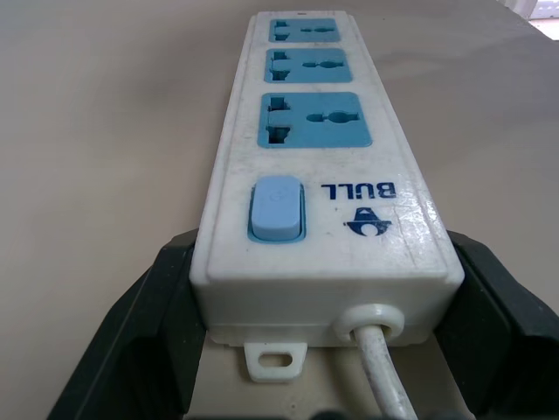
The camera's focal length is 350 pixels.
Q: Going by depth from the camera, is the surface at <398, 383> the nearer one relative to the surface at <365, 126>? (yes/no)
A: Yes
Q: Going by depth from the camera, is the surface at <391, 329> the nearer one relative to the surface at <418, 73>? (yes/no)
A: Yes
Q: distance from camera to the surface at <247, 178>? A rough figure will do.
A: Approximately 9 cm
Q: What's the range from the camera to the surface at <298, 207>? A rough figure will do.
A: Approximately 8 cm
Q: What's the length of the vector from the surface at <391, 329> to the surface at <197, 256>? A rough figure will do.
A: Approximately 5 cm
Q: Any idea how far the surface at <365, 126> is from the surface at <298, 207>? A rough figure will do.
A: Approximately 4 cm
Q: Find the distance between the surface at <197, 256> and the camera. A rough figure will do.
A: Approximately 7 cm
